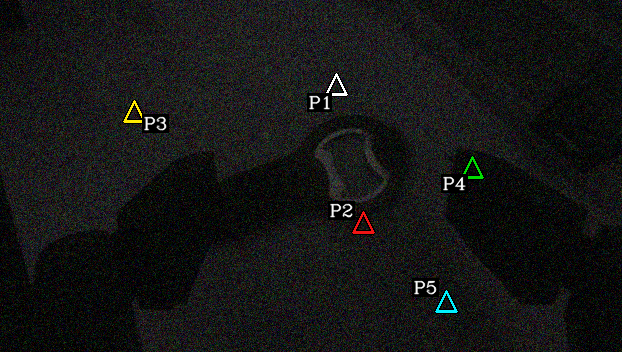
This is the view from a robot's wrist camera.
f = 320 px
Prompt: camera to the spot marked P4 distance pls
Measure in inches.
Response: roughly 3.4 in

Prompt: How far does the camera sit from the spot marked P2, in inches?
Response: roughly 5.3 in

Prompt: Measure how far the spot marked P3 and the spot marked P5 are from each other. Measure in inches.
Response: roughly 7.2 in

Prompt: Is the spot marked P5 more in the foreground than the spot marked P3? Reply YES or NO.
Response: YES

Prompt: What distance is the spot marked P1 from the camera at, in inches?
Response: roughly 6.2 in

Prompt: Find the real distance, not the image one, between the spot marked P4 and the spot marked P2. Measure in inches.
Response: roughly 2.2 in

